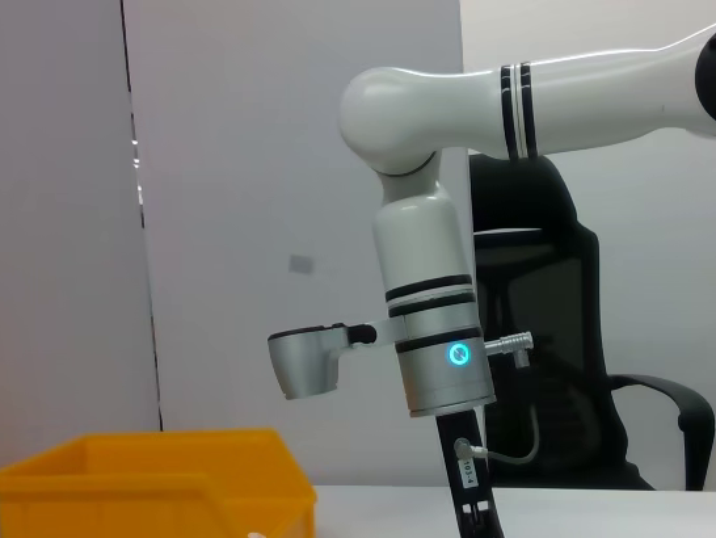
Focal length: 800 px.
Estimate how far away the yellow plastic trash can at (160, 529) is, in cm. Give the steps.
Physical size ≈ 23.5 cm
Endpoints: (2, 535), (312, 525)
Size in pixels = √((312 − 2)² + (535 − 525)²) = 310 px
Depth = focal length × physical size / size in pixels = 800 × 23.5 / 310 = 60.6 cm
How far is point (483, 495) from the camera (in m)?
0.52
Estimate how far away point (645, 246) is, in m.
2.57
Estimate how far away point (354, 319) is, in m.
0.94
